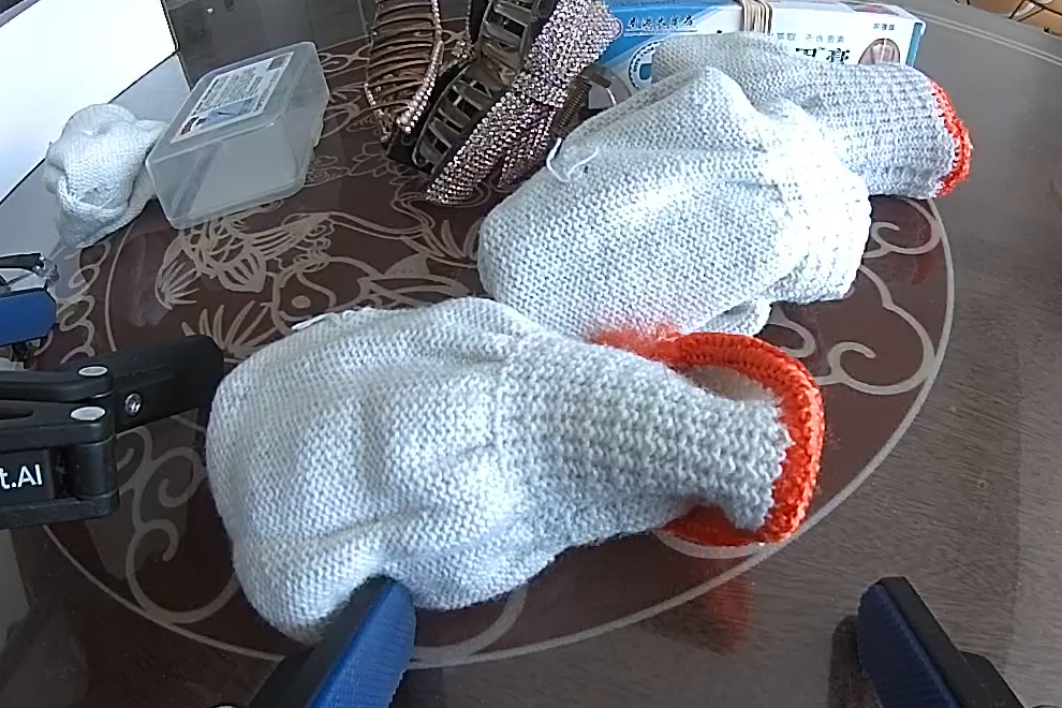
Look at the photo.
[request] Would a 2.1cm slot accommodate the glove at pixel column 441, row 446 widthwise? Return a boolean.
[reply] False
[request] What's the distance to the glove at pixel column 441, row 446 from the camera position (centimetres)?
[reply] The camera is 9.6cm from the glove at pixel column 441, row 446.
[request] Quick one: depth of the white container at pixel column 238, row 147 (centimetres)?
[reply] I'd estimate 18.4cm.
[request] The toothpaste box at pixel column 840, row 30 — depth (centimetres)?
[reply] The toothpaste box at pixel column 840, row 30 sits about 21.5cm away.
